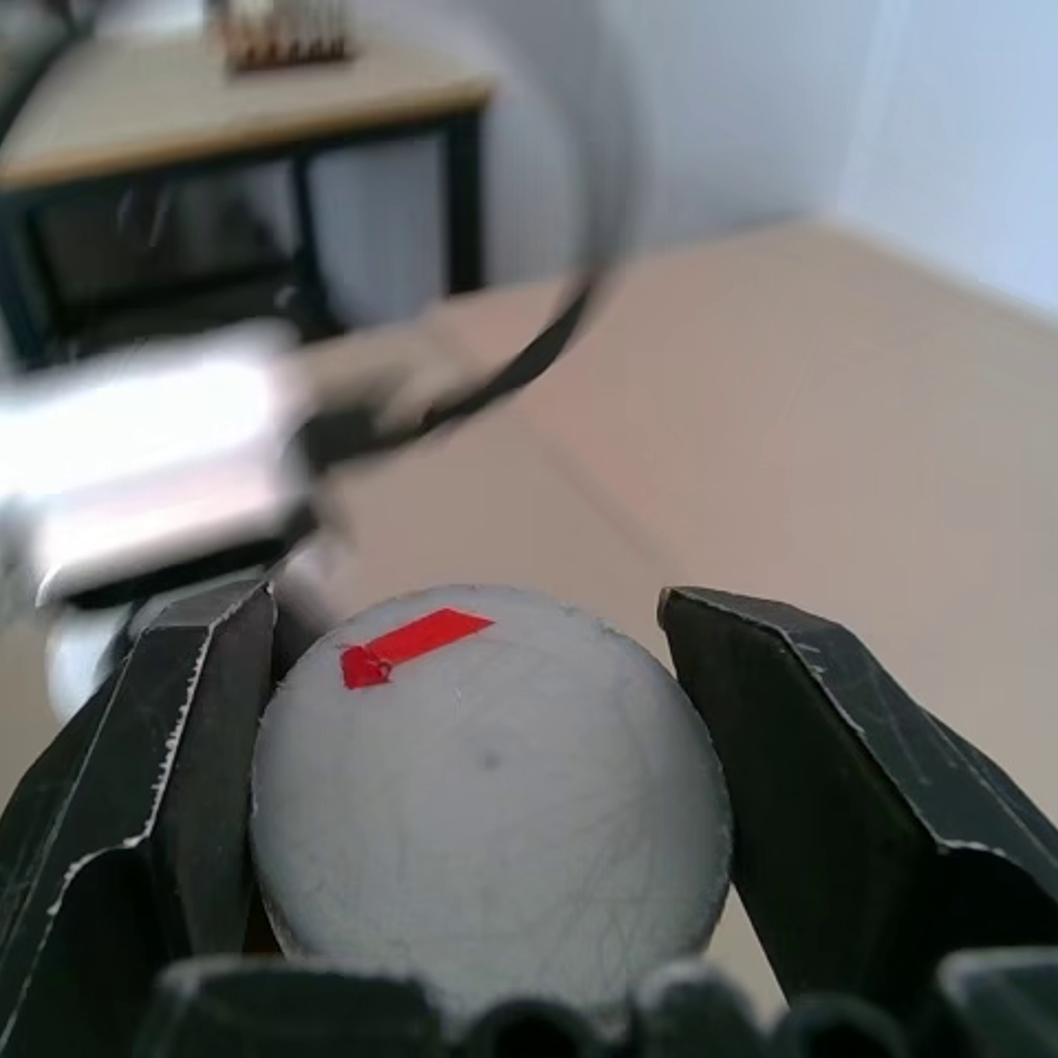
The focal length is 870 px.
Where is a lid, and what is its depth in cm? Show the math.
Location: (492, 799)
Endpoints: (252, 801), (728, 801)
Size in pixels = 728 - 252 = 476 px
Actual size ≈ 4.4 cm
Distance from the camera = focal length · actual size / size in pixels = 870 · 4.4 / 476 = 8.0 cm
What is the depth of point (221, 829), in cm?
7.3
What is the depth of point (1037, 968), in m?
0.053
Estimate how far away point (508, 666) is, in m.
0.087
